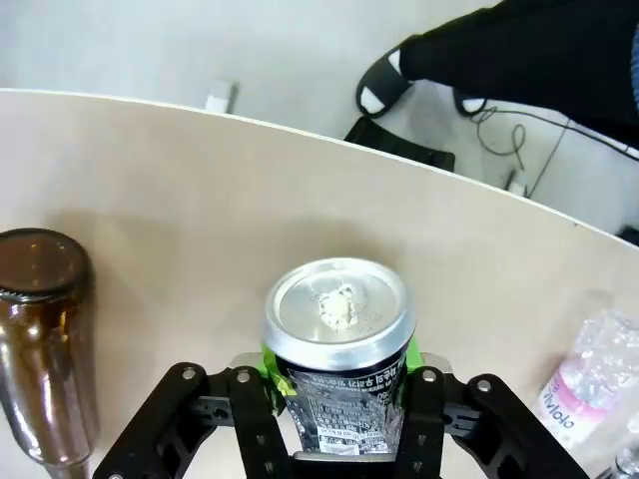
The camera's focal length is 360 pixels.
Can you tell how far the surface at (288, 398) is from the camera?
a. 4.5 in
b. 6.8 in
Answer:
a
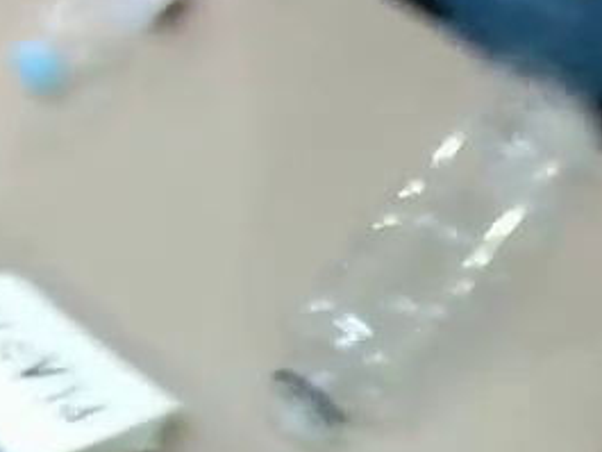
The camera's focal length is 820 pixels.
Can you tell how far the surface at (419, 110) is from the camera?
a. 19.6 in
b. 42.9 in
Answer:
a
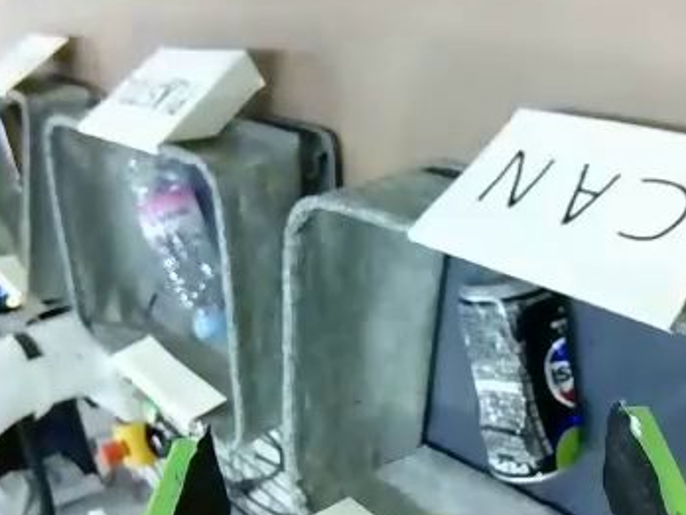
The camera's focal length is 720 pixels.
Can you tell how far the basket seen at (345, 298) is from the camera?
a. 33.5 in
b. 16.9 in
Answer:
b
